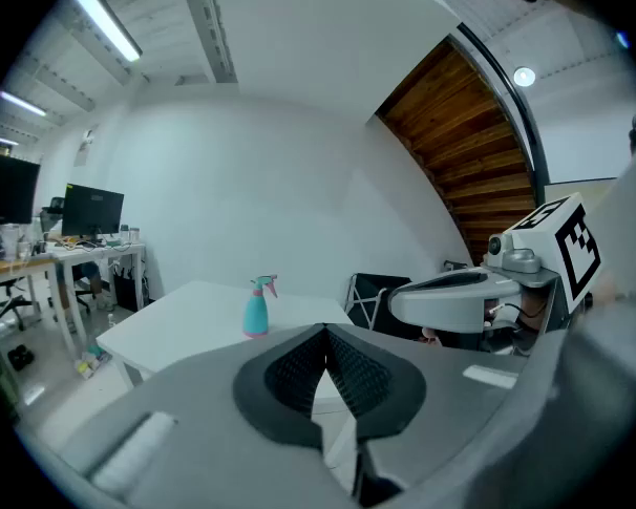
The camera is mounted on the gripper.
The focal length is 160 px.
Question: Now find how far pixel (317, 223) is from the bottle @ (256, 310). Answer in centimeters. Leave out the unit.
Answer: 112.8

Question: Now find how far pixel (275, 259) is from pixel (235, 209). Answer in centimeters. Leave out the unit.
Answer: 58.7

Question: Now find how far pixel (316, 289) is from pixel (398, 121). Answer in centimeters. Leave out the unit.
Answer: 209.4

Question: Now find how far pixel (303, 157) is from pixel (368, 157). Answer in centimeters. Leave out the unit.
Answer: 69.5

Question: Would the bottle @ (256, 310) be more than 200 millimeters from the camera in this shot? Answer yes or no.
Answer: yes

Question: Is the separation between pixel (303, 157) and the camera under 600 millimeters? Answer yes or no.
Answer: no

